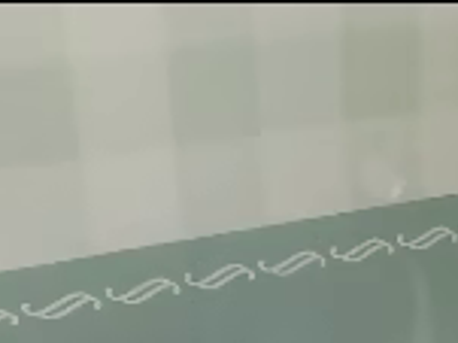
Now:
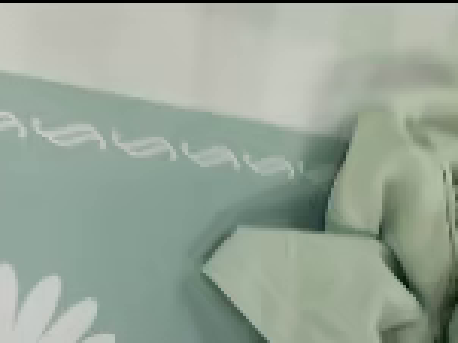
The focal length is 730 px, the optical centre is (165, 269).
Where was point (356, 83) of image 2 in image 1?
[379, 147]
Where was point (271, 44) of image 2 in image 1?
[260, 146]
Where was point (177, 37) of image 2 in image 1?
[150, 180]
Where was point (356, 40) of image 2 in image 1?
[367, 104]
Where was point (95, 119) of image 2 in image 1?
[85, 285]
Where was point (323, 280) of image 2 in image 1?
out of view
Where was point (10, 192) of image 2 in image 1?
out of view
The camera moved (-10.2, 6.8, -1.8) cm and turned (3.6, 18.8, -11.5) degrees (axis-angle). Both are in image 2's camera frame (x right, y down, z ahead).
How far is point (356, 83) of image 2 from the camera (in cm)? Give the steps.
In image 1: (379, 147)
Lens distortion: small
With the camera's turn undone = (379, 147) rotated by (-3.6, -18.8, 11.5) degrees = (149, 217)
Parallax in x = 149 - 356 = -207 px
Pixels from centre = 149 - 165 = -16 px
Depth = (focal length × move right - pixels from centre × move ahead) / parallax = (730 × (-10.2) - (-16) × (-1.8)) / (-207) = (-7446 - 28.8) / (-207) = -7474.8 / (-207) = 36.1 cm
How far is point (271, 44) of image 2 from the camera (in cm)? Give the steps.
In image 1: (260, 146)
Lens distortion: small
With the camera's turn undone = (260, 146) rotated by (-3.6, -18.8, 11.5) degrees = (38, 189)
Parallax in x = 38 - 271 = -233 px
Pixels from centre = 38 - 165 = -127 px
Depth = (focal length × move right - pixels from centre × move ahead) / parallax = (730 × (-10.2) - (-127) × (-1.8)) / (-233) = (-7446 - 228.6) / (-233) = -7674.6 / (-233) = 32.9 cm
